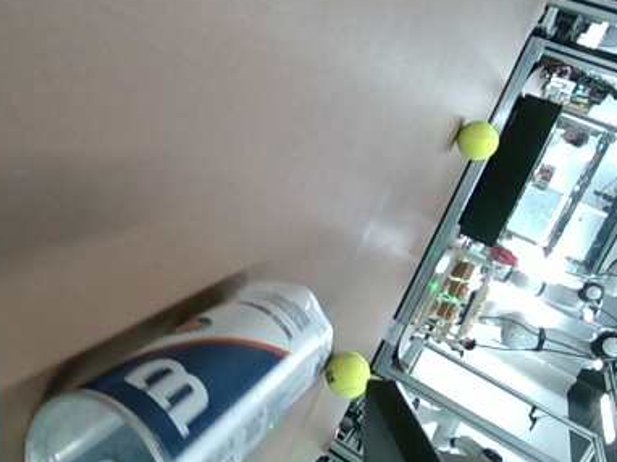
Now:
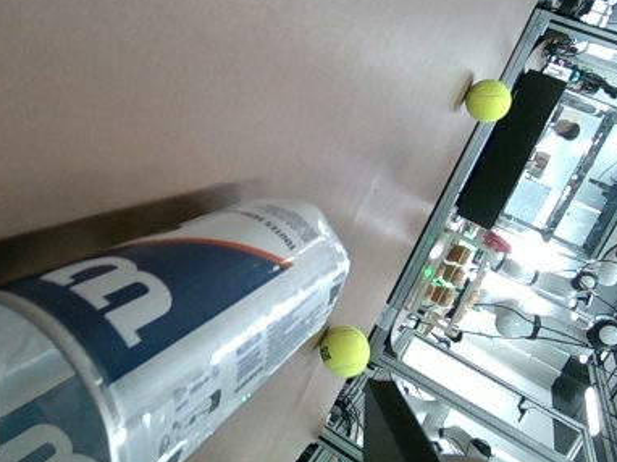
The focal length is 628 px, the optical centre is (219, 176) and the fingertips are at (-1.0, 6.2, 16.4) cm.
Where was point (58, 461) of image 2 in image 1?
out of view
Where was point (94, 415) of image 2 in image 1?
out of view
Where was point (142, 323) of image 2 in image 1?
[191, 418]
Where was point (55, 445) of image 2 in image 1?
out of view
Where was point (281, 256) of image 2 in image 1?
[282, 346]
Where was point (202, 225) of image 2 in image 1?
[223, 319]
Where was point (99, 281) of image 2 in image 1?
[162, 385]
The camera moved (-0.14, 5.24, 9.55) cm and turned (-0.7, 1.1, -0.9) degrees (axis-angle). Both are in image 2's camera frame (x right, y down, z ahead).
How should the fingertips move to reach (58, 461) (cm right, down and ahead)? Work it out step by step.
Match in image 1: out of view, so can't triangulate
Depth ≈ 17.8 cm
Right of the camera = (x - centre x) · depth / focal length = (58 - 219) · 17.8 / 628 = -4.6 cm
Down from the camera = (y - centre y) · depth / focal length = (461 - 176) · 17.8 / 628 = 8.1 cm
From the fingertips = (right, down, depth) - fingertips = (-4.6, 8.1, 17.8) - (-1.0, 6.2, 16.4) = (-3.6, 1.9, 1.4) cm
Between the fingers? no
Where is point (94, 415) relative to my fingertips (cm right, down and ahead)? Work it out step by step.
Match in image 1: out of view, so can't triangulate
Depth ≈ 15.1 cm
Right of the camera = (x - centre x) · depth / focal length = (94 - 219) · 15.1 / 628 = -3.0 cm
Down from the camera = (y - centre y) · depth / focal length = (415 - 176) · 15.1 / 628 = 5.7 cm
From the fingertips = (right, down, depth) - fingertips = (-3.0, 5.7, 15.1) - (-1.0, 6.2, 16.4) = (-2.0, -0.5, -1.3) cm
Between the fingers? yes
